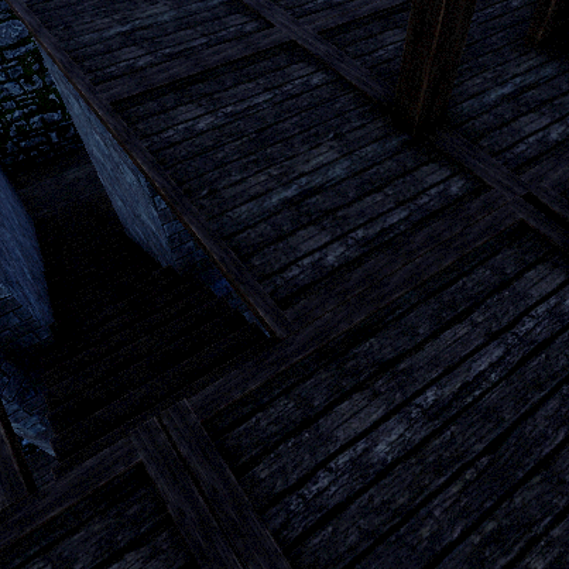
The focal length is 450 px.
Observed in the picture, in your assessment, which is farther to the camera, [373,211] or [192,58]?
[192,58]

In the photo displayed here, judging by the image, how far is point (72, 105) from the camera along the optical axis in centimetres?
596

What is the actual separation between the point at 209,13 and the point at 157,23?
571 millimetres

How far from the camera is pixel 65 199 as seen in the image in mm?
13963

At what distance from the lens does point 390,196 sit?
3.47m

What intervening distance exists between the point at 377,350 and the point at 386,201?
1305 millimetres

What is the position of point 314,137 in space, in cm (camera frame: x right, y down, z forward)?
(27, -122, 393)

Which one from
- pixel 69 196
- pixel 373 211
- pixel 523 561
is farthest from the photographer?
pixel 69 196

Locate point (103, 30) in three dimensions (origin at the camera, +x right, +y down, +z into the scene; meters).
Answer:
(-1.83, -2.58, 5.08)

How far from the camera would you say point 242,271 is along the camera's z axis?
3.04 metres

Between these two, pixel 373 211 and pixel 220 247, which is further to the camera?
pixel 373 211

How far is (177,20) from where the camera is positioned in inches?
204

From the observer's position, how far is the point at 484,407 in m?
2.42

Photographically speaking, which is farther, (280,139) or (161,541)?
(280,139)

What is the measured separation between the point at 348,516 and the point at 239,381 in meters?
0.92

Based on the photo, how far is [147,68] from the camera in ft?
15.2

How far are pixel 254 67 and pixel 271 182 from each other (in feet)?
5.42

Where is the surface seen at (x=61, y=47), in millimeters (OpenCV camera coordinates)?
(-2141, -2277, 4819)

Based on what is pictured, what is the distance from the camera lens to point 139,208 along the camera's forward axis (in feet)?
18.3

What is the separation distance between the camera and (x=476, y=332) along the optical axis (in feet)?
8.93

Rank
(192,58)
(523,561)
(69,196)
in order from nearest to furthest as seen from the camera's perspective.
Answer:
(523,561), (192,58), (69,196)

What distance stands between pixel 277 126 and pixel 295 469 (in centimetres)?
291

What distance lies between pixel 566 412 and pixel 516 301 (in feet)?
2.54
